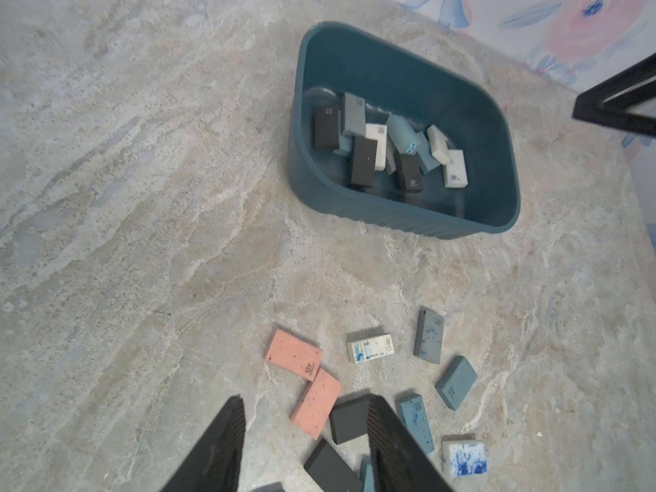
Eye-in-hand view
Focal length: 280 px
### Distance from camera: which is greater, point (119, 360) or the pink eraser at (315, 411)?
It's the pink eraser at (315, 411).

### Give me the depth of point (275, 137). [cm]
27.5 cm or so.

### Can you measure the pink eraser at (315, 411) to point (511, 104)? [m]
0.516 m

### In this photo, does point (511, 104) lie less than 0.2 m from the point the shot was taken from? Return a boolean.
false

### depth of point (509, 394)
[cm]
31.6 cm.

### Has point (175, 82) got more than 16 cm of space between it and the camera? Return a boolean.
true

